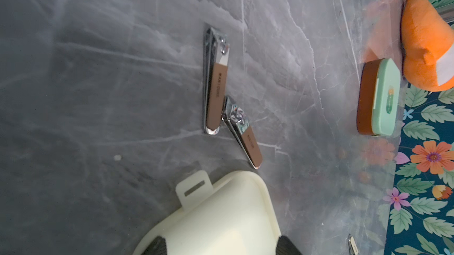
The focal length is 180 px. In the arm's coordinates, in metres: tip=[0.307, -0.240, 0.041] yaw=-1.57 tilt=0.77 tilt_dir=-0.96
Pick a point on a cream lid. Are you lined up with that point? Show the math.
Cream lid: at (226, 204)
Where the gripper would land if lowered vertically: (200, 226)
Error right in the picture ≈ 0.021 m
Error up in the picture ≈ 0.008 m
Picture right, in the arm's axes = (cos(yaw), sin(yaw)) = (cos(-1.57), sin(-1.57)) = (0.001, -1.000)
Picture up, in the arm's axes = (-sin(yaw), cos(yaw)) = (1.000, 0.001)
Move = error right × picture right + error up × picture up = 0.021 × (0.001, -1.000) + 0.008 × (1.000, 0.001) = (0.008, -0.021) m
Goal = tip + move = (0.307, -0.240) + (0.008, -0.021) = (0.315, -0.261) m
Length of the move = √(0.008² + (-0.021)²) = 0.022 m
Lined up (within 0.02 m)? 0.022 ≥ 0.02, so no
